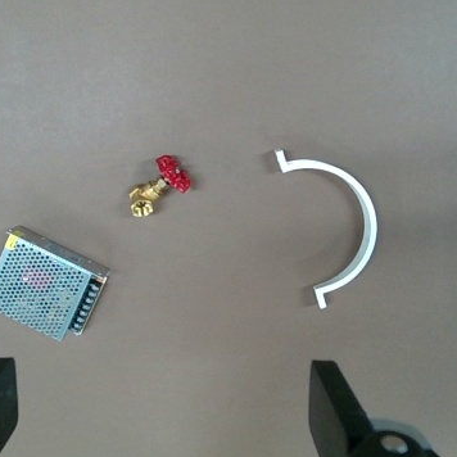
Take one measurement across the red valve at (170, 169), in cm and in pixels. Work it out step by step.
Physical span ≈ 5.0 cm
Edge pixels: (159, 156), (187, 189)
Span in pixels = √((187 − 159)² + (189 − 156)²) = 43 px
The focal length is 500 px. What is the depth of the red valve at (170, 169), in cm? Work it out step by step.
Depth = focal length × physical span / span in pixels = 500 × 5.0 / 43 = 58.1 cm
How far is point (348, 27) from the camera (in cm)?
57.3
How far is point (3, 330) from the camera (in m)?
0.649
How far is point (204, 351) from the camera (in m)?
0.640
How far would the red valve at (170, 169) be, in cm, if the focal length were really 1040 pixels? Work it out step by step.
Depth = focal length × physical span / span in pixels = 1040 × 5.0 / 43 = 120.9 cm
